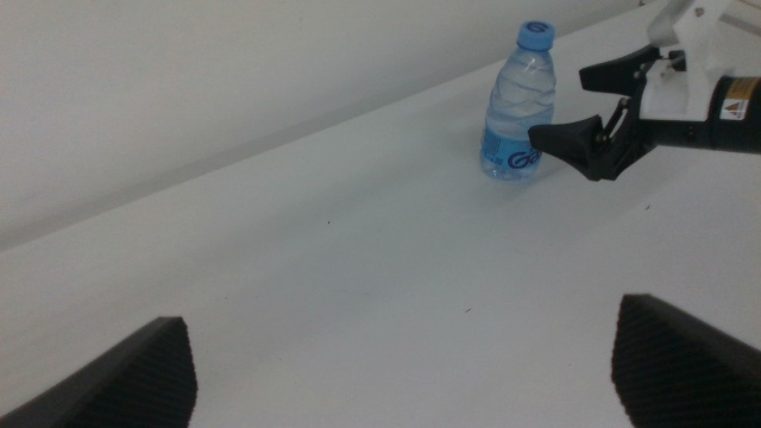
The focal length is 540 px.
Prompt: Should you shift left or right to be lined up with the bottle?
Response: right

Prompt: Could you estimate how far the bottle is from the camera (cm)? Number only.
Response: 51.2

